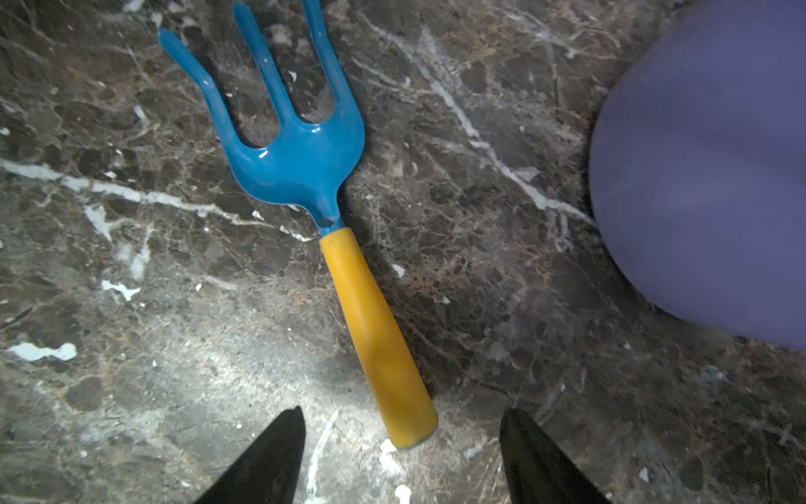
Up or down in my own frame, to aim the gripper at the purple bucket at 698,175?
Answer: Up
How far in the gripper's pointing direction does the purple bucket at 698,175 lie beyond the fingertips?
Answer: 4.1 cm
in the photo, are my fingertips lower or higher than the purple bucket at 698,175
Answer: Lower
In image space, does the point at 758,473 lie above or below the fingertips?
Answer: Below
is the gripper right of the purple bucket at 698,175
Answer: No
